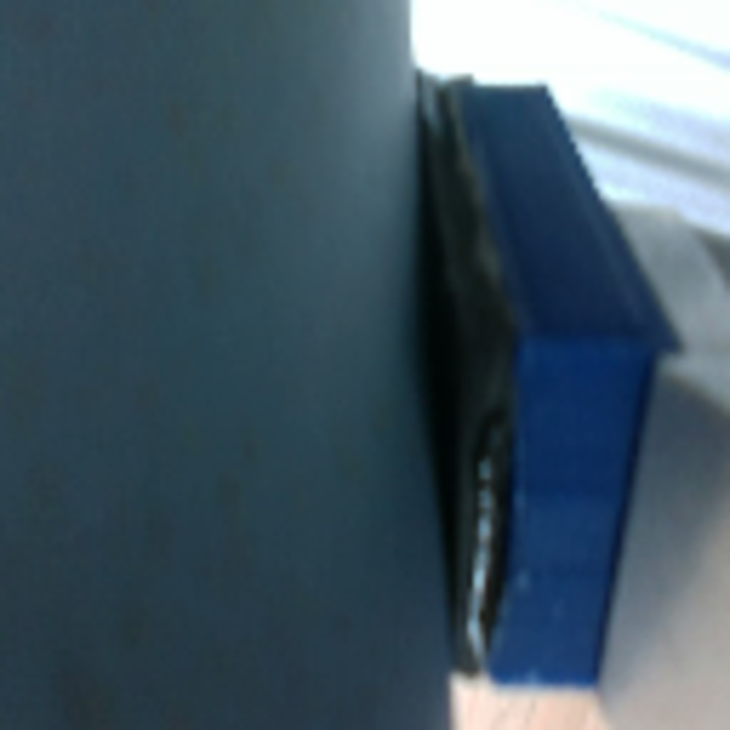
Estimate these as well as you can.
Query: Let me know the depth of the spot at pixel (x=710, y=88).
A: 0.138 m B: 0.243 m
Result: B
